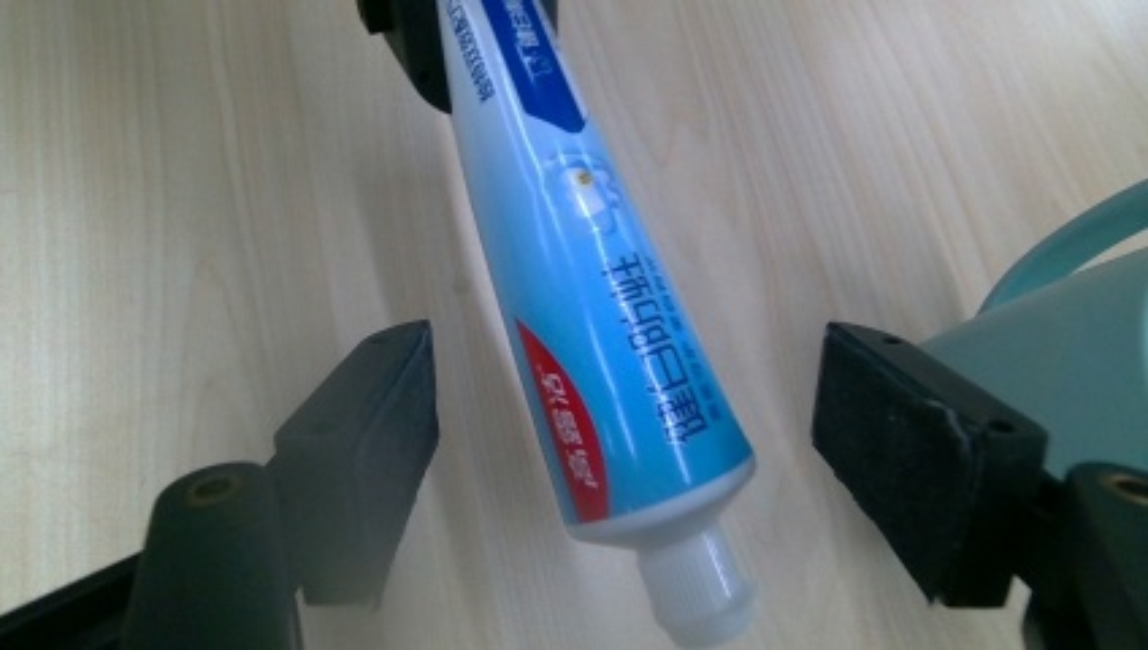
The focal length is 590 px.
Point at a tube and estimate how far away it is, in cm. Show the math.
Location: (610, 337)
Opposite edges: (511, 343), (672, 289)
Span in pixels = sqrt((672 - 511)^2 + (343 - 289)^2) = 170 px
True span: about 2.9 cm
Depth = focal length * true span / span in pixels = 590 * 2.9 / 170 = 10.1 cm
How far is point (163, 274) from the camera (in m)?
0.183
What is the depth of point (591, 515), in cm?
9.4
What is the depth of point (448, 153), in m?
0.215
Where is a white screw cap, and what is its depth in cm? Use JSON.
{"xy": [705, 586], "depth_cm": 9.2}
